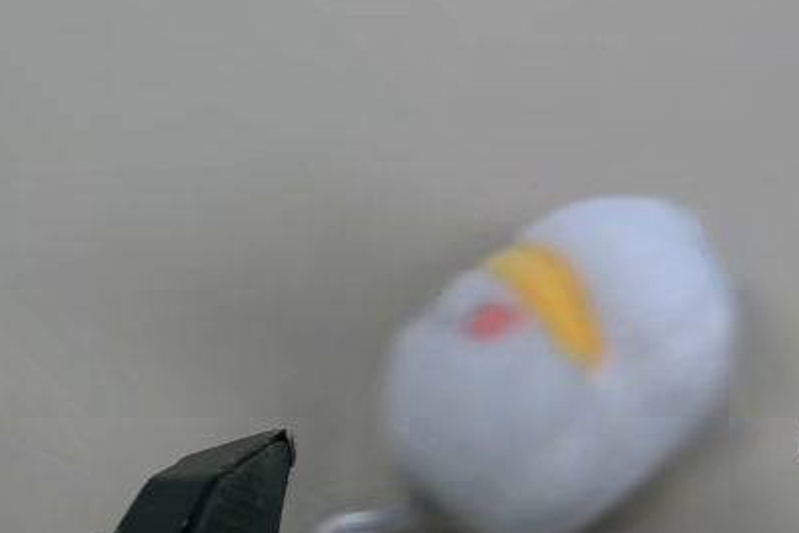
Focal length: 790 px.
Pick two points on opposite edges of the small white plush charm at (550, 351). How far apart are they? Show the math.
True span ≈ 4.8 cm
Edges: (481, 263), (650, 478)
Span in pixels = √((650 - 481)² + (478 - 263)²) = 273 px
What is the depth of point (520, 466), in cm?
12.4
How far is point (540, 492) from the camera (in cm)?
12.5
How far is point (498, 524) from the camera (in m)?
0.132
